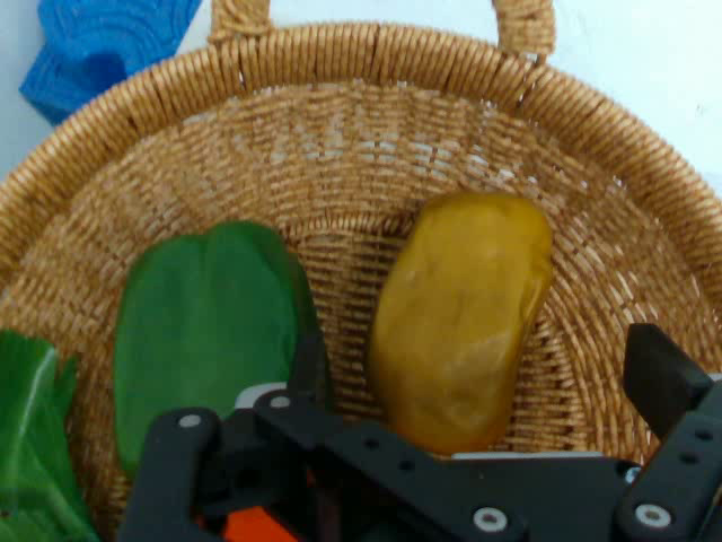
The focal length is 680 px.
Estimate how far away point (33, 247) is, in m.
0.238
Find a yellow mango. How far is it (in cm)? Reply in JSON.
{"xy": [463, 323], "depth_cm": 21.6}
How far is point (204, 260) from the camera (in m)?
0.220
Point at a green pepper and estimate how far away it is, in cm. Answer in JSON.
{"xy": [203, 329], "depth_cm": 21.0}
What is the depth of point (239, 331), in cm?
21.0
